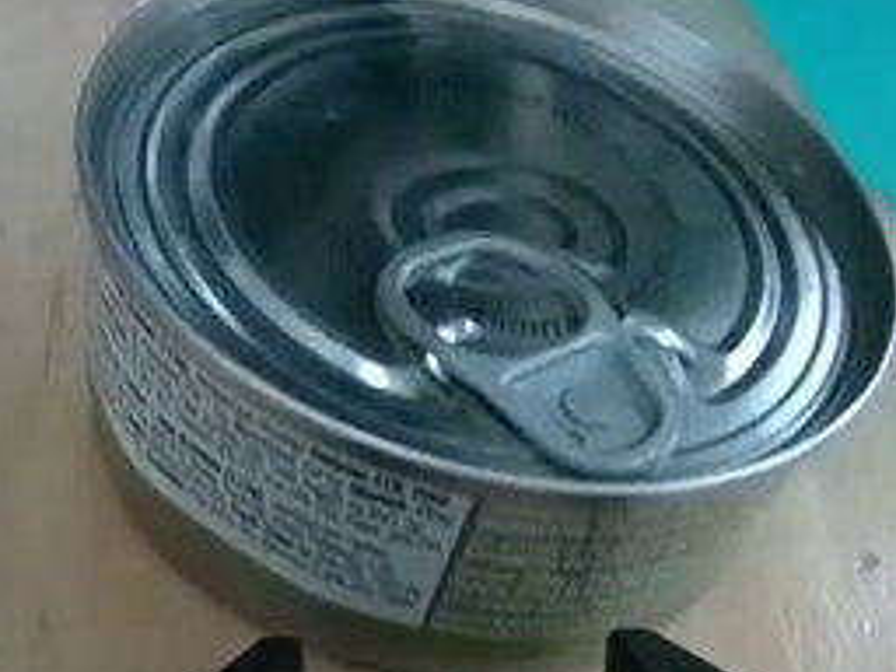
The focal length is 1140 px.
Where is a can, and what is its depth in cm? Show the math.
Location: (498, 299)
Edges: (96, 313), (894, 313)
Size in the image = 894 - 96 = 798 px
Physical size: about 7.9 cm
Depth = focal length * physical size / size in the image = 1140 * 7.9 / 798 = 11.3 cm
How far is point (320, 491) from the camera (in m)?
0.09
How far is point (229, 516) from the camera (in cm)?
10.1
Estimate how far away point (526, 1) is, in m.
0.14
